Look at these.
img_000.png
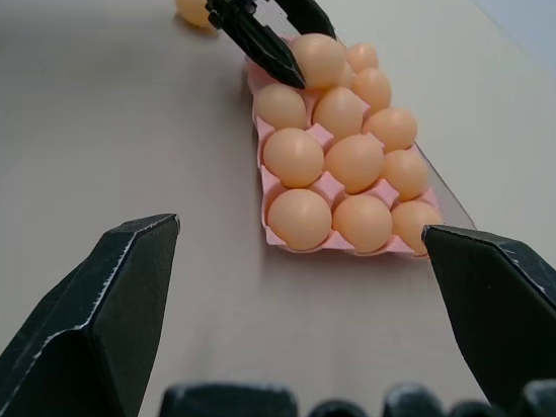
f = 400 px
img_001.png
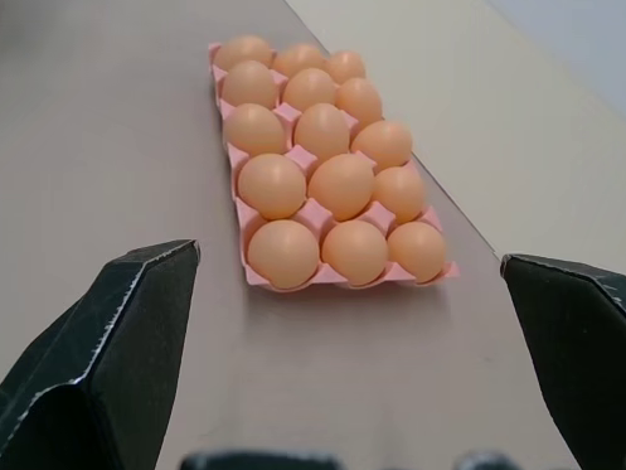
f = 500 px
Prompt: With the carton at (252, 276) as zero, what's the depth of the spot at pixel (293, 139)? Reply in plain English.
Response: The depth gap between the carton at (252, 276) and the farther spot at pixel (293, 139) is 8.7 centimeters.

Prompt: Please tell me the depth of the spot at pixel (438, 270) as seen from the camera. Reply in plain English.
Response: Judging by eye, the spot at pixel (438, 270) is 30.4 centimeters from the camera.

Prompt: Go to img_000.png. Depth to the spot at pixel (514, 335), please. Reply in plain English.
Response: The spot at pixel (514, 335) is at a depth of 6.9 centimeters.

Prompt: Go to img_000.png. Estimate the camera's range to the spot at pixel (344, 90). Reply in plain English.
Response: The depth of the spot at pixel (344, 90) is 32.3 centimeters.

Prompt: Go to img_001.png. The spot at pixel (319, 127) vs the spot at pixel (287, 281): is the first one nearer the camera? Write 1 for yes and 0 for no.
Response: 0

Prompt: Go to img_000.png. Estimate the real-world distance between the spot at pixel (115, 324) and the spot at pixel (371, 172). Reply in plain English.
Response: The real-world distance between the spot at pixel (115, 324) and the spot at pixel (371, 172) is approximately 24.4 centimeters.

